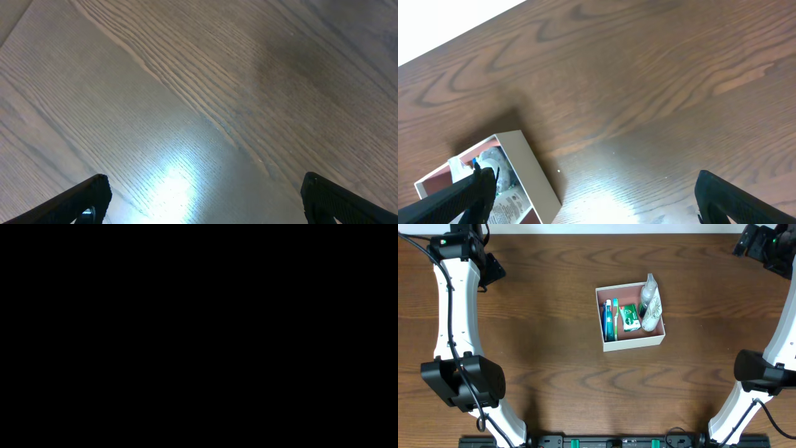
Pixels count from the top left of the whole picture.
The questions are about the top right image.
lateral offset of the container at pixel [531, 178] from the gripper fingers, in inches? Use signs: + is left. 4.8
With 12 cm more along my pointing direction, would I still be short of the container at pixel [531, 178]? Yes.
